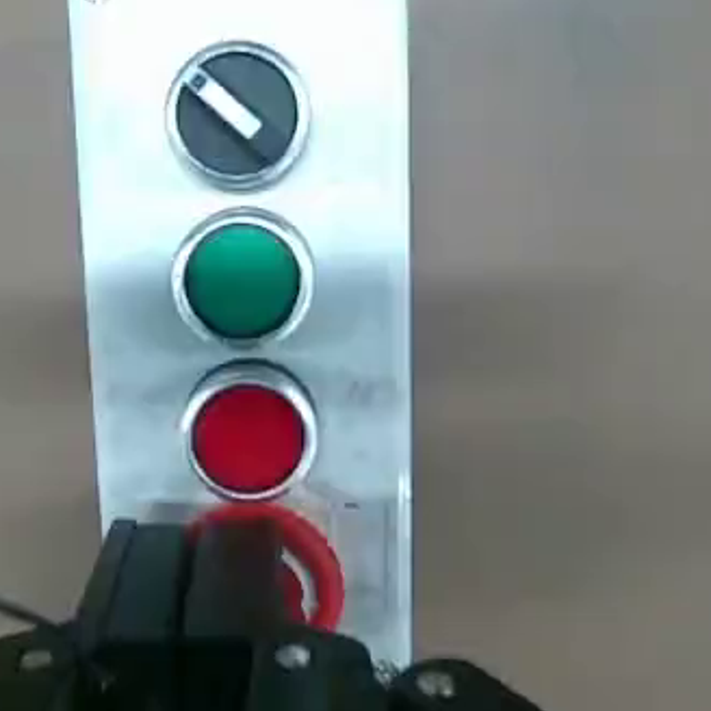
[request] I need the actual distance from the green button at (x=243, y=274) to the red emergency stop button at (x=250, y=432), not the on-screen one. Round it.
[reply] Roughly 3 centimetres.
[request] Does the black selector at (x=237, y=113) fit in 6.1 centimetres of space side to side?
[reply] Yes.
